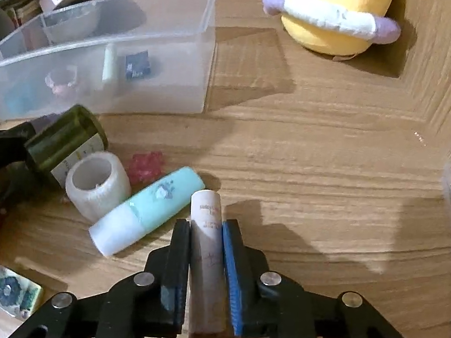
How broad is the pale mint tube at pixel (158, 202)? 2.3 cm or so.
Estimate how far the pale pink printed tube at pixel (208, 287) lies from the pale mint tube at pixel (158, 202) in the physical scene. Close to 6.0 cm.
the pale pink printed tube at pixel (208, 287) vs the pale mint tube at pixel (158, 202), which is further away I'd go with the pale mint tube.
